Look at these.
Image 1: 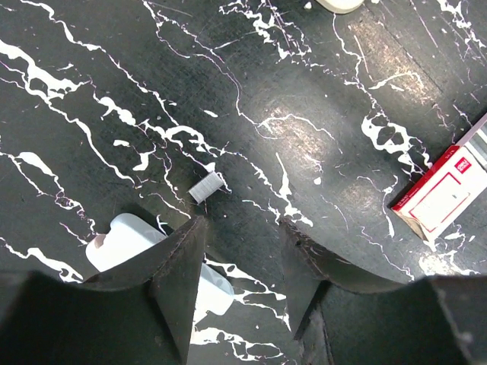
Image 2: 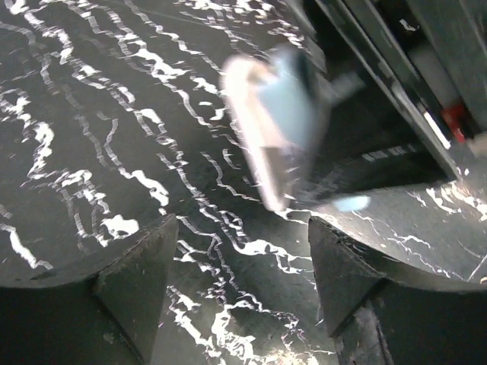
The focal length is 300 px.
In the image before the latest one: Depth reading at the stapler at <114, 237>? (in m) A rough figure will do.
0.20 metres

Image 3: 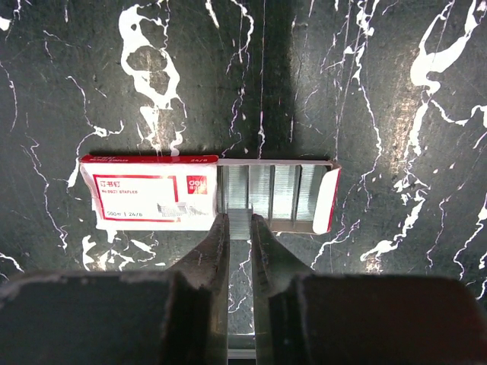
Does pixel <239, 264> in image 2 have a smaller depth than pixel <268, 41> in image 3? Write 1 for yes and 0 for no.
0

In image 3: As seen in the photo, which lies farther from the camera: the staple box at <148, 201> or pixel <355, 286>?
The staple box at <148, 201>

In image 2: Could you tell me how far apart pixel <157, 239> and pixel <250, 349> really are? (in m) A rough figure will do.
0.22 metres

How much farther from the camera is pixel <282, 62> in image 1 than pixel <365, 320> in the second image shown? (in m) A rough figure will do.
0.13 metres

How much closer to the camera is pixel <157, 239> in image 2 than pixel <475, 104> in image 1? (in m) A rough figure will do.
0.11 metres

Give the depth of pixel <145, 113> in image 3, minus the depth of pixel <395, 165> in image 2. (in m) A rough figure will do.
0.02 metres

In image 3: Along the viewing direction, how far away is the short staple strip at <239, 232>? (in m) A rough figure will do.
0.16 metres

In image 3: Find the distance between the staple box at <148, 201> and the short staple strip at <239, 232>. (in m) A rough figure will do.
0.05 metres

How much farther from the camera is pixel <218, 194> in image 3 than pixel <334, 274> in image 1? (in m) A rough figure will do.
0.07 metres

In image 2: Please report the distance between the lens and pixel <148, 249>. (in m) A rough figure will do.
0.11 metres

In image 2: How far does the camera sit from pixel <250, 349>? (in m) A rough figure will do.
0.28 metres

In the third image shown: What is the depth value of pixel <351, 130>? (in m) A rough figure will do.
0.15 metres

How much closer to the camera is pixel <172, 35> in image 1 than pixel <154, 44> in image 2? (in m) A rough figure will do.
0.15 metres

